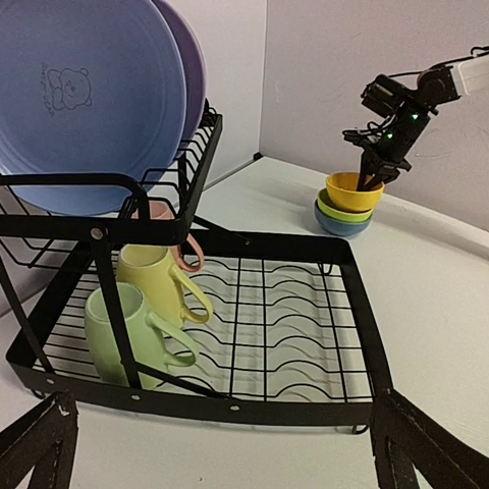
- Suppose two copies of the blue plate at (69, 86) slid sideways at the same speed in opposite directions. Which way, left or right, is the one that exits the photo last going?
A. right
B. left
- A
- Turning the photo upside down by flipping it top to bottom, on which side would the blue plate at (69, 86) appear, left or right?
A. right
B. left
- B
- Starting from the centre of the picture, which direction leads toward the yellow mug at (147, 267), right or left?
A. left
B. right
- A
